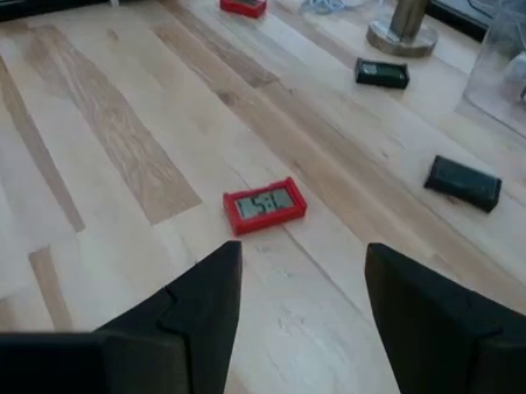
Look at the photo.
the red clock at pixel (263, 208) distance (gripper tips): 8 in.
